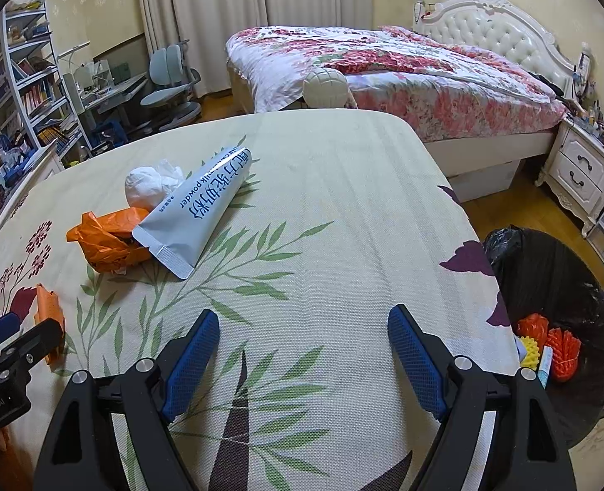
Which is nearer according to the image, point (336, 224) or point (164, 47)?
point (336, 224)

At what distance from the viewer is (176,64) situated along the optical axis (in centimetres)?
165.4

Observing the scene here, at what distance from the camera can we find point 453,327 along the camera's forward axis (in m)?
0.110

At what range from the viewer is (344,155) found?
0.210 metres

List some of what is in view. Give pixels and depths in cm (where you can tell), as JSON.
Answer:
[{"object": "bed", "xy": [383, 74], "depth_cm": 49.1}, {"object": "nightstand", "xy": [582, 170]}, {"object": "black-lined trash bin", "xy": [558, 299]}, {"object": "pouch", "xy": [204, 208], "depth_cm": 14.8}]

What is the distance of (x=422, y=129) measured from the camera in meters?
0.610

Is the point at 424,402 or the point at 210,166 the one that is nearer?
the point at 424,402

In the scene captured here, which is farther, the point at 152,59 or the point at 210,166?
the point at 152,59

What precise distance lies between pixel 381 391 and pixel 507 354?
0.079 meters

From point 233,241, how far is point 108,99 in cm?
215.4

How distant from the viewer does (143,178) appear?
5.69 inches

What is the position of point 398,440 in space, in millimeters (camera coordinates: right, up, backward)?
(41, -83, -79)

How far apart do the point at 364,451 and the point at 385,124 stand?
0.951 ft

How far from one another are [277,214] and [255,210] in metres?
0.016

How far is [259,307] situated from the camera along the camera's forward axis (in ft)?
0.407

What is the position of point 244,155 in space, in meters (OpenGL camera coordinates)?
(-0.040, 0.062, -0.167)

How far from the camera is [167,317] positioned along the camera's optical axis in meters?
0.122

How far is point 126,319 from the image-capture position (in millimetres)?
120
